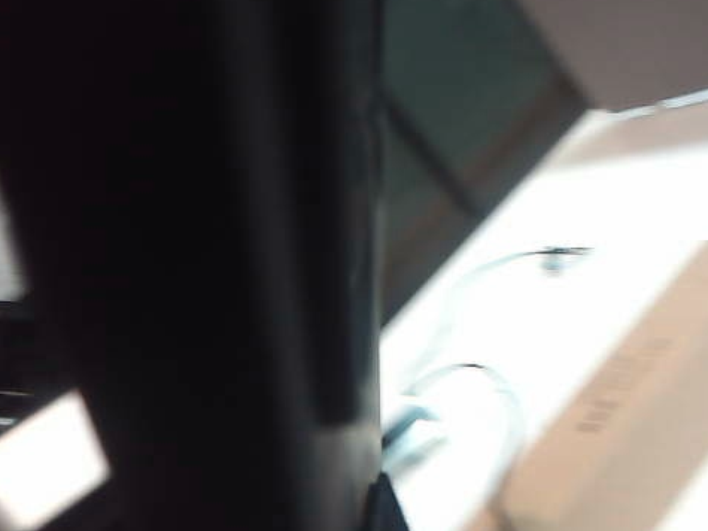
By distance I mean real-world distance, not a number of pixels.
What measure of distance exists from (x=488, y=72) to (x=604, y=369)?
9.006ft

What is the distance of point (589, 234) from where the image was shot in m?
0.793

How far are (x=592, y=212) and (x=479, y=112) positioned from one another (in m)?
2.272

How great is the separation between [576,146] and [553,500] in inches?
30.15

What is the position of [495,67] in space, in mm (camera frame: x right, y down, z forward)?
(644, -899, 3019)

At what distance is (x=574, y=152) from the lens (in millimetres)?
1046

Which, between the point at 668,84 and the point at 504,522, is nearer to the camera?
the point at 504,522

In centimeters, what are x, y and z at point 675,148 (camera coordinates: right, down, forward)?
(39.8, -14.4, 81.1)

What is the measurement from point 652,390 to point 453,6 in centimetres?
282.8

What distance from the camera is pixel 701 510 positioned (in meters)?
0.412

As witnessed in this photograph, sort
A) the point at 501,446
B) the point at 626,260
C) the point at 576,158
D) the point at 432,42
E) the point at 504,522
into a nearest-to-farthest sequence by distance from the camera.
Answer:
the point at 504,522, the point at 501,446, the point at 626,260, the point at 576,158, the point at 432,42

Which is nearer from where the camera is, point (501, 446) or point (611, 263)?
point (501, 446)

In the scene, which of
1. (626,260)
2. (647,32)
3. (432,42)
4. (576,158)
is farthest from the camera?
(432,42)

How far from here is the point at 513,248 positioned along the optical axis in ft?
3.015

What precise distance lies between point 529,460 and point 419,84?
8.706ft

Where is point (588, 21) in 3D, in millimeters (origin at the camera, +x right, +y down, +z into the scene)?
(313, -327, 881)

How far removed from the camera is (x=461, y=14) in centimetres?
296.9

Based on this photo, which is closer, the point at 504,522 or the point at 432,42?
the point at 504,522

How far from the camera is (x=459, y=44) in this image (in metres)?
2.974

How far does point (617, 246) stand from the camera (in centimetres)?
72.5

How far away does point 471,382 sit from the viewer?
72.3 cm

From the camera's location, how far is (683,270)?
490 millimetres

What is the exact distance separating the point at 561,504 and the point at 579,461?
0.030 m
